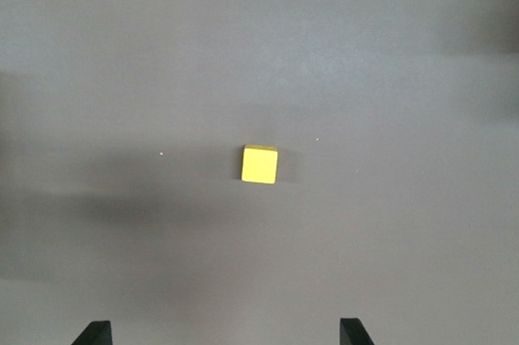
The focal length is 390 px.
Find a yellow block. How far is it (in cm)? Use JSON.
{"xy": [259, 159], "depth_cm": 55.7}
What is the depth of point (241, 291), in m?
0.66
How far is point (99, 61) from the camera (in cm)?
57.8
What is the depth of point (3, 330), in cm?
69.7
